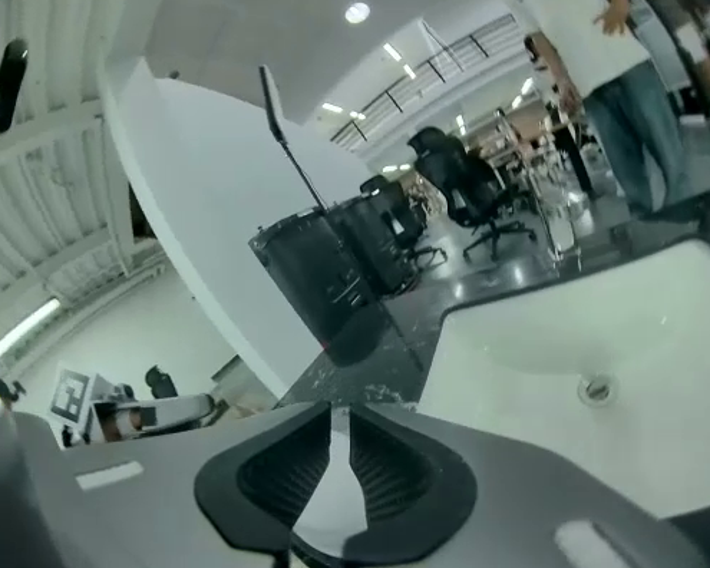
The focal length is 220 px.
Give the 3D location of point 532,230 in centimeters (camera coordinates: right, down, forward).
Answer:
(141.2, -44.2, 145.5)

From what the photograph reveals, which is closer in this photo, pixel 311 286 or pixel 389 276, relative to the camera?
pixel 311 286

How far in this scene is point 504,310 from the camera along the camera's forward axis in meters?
0.281

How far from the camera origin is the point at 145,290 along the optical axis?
2.777 m

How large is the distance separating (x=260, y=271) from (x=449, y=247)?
2.257 metres

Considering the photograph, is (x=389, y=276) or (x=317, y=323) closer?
(x=317, y=323)

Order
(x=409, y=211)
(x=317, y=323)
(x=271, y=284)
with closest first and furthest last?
(x=271, y=284) → (x=317, y=323) → (x=409, y=211)

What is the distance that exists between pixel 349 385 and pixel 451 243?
2619 millimetres

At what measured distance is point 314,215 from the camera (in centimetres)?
127.6

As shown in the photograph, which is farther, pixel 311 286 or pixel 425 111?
pixel 425 111

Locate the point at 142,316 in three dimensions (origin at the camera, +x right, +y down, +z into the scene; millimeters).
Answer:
(-3521, 488, 2646)

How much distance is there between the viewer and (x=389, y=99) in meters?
4.515

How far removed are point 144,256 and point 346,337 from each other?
3.937 m

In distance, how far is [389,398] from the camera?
0.814 ft

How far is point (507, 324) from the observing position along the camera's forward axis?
10.10 inches

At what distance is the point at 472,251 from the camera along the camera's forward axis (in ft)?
6.438

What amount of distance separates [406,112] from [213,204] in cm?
560.1

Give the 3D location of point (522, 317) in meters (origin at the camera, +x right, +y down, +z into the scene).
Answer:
(0.224, 0.042, 0.249)

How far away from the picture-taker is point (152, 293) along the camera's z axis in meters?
2.852

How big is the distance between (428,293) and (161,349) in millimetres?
4172

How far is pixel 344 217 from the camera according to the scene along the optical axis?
1.733 meters

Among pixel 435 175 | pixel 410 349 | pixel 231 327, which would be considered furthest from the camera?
pixel 435 175

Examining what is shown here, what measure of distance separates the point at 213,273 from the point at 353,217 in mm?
1328
